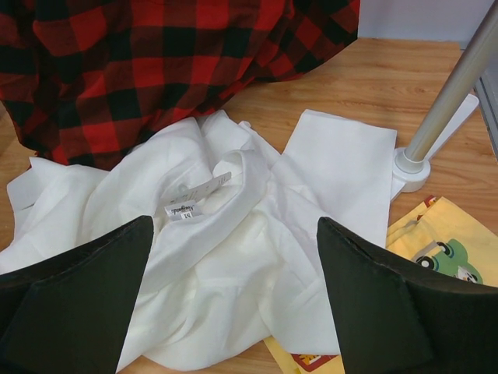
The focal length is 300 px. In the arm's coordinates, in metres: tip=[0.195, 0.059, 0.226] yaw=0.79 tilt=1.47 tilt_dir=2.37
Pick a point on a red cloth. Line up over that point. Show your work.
Red cloth: at (99, 73)
Going straight down, the gripper lands at: (249, 304)
Error right in the picture ≈ -0.183 m
Error up in the picture ≈ 0.258 m
Picture right, in the arm's axes = (cos(yaw), sin(yaw)) = (cos(0.79), sin(0.79)) = (0.704, 0.710)
Picture up, in the arm's axes = (-sin(yaw), cos(yaw)) = (-0.710, 0.704)
Move = error right × picture right + error up × picture up = -0.183 × (0.704, 0.710) + 0.258 × (-0.710, 0.704) = (-0.312, 0.052) m
New position = tip + move = (0.195, 0.059) + (-0.312, 0.052) = (-0.117, 0.111) m
Length of the move = √((-0.312)² + 0.052²) = 0.316 m
Lined up before the move (within 0.02 m)? 0.316 ≥ 0.02, so no
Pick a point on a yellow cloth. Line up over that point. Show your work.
Yellow cloth: at (438, 237)
Going straight down, the gripper lands at: (249, 304)
Error right in the picture ≈ 0.223 m
Error up in the picture ≈ 0.085 m
Picture right, in the arm's axes = (cos(yaw), sin(yaw)) = (cos(0.79), sin(0.79)) = (0.704, 0.710)
Picture up, in the arm's axes = (-sin(yaw), cos(yaw)) = (-0.710, 0.704)
Move = error right × picture right + error up × picture up = 0.223 × (0.704, 0.710) + 0.085 × (-0.710, 0.704) = (0.097, 0.218) m
New position = tip + move = (0.195, 0.059) + (0.097, 0.218) = (0.292, 0.277) m
Length of the move = √(0.097² + 0.218²) = 0.239 m
Lined up before the move (within 0.02 m)? 0.239 ≥ 0.02, so no
